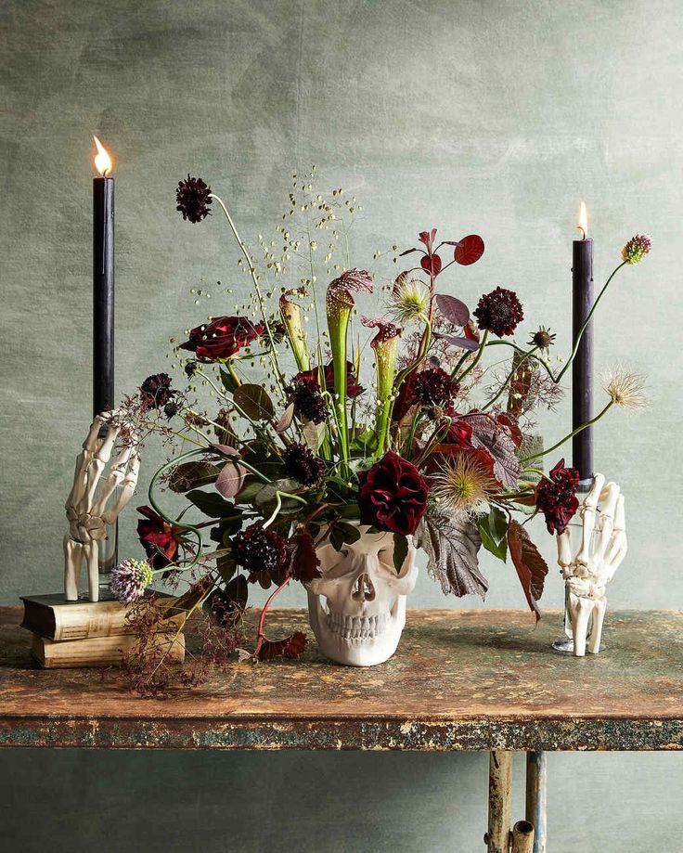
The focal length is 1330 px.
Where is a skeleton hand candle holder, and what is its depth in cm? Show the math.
Pixel: (92, 507)
Endpoints: (73, 600), (114, 412)
Size in the image = √((114 - 73)² + (600 - 412)²) = 192 px
Real size ≈ 22.9 cm
Depth = focal length × real size / size in the image = 1330 × 22.9 / 192 = 158.6 cm
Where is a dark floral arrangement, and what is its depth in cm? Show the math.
Pixel: (346, 426)
Endpoints: (116, 571), (647, 252)
Size in the image = √((647 - 116)² + (571 - 252)²) = 619 px
Real size ≈ 70.8 cm
Depth = focal length × real size / size in the image = 1330 × 70.8 / 619 = 152.1 cm
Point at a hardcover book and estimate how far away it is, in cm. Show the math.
Pixel: (79, 616)
Endpoints: (23, 618), (181, 616)
Size in the image = √((181 - 23)² + (618 - 616)²) = 158 px
Real size ≈ 18.3 cm
Depth = focal length × real size / size in the image = 1330 × 18.3 / 158 = 154.0 cm
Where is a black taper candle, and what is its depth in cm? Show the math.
Pixel: (583, 358)
Endpoints: (583, 239), (583, 479)
Size in the image = 479 - 239 = 240 px
Real size ≈ 29.3 cm
Depth = focal length × real size / size in the image = 1330 × 29.3 / 240 = 162.4 cm
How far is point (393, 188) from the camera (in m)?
2.050
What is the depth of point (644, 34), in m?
2.066
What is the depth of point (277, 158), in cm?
203.4
